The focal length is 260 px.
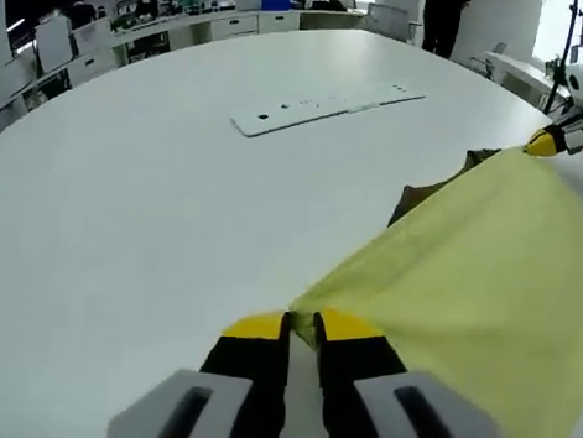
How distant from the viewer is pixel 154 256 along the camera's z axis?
155mm

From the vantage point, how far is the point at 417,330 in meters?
0.112

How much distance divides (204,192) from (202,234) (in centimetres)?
4.2

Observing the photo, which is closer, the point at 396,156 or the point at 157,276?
the point at 157,276

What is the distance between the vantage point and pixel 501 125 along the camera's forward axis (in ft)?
0.989

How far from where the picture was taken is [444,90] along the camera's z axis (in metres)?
0.373

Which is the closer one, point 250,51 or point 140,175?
point 140,175

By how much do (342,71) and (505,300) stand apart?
1.381 ft

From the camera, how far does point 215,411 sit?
51 millimetres

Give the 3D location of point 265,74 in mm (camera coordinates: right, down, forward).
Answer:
(-44, -233, 377)

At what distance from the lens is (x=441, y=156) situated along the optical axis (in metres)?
0.230

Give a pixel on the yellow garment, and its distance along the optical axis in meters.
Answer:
[485,282], 0.127 meters

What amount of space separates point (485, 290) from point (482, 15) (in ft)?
16.956

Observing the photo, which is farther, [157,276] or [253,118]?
[253,118]

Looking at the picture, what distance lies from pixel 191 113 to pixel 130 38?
1972mm

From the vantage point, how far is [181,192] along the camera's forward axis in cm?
19.5

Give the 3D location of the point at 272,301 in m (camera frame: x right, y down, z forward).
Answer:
(-0.010, 0.045, 0.138)

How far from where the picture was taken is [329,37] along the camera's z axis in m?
0.636
